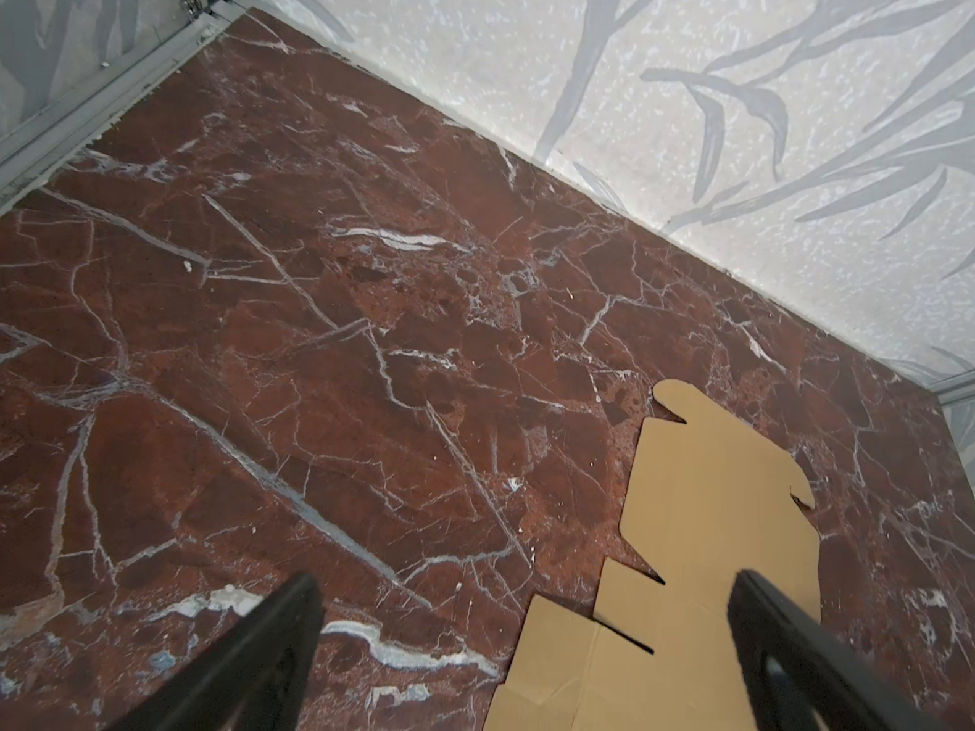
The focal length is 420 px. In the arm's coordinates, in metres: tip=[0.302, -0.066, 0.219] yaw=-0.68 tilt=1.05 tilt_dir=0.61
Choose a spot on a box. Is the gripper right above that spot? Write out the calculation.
Box: pixel (716, 522)
Going straight down, the gripper lands at: (379, 604)
Gap right in the image ~ 0.300 m
Gap up in the image ~ 0.065 m
Image right, in the arm's axes = (cos(yaw), sin(yaw)) = (cos(-0.68), sin(-0.68)) = (0.778, -0.629)
Image up, in the arm's axes = (-sin(yaw), cos(yaw)) = (0.629, 0.778)
Move = gap right * image right + gap up * image up = 0.300 * (0.778, -0.629) + 0.065 * (0.629, 0.778) = (0.274, -0.138) m
Target = tip + move = (0.302, -0.066) + (0.274, -0.138) = (0.576, -0.204) m
Length of the move = sqrt(0.274**2 + (-0.138)**2) = 0.307 m
Lined up (within 0.02 m)? 0.307 >= 0.02, so no
